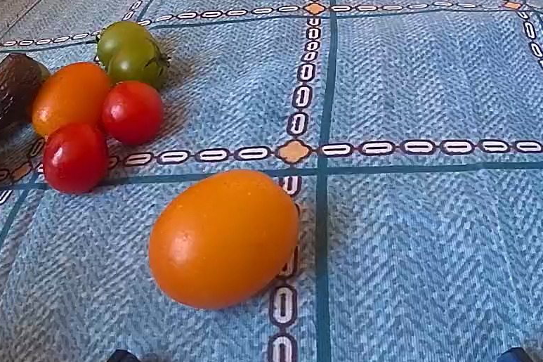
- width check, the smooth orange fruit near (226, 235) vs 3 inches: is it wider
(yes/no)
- No.
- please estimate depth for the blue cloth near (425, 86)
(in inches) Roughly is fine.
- 7 inches.
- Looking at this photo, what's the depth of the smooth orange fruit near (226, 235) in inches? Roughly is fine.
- 4 inches.
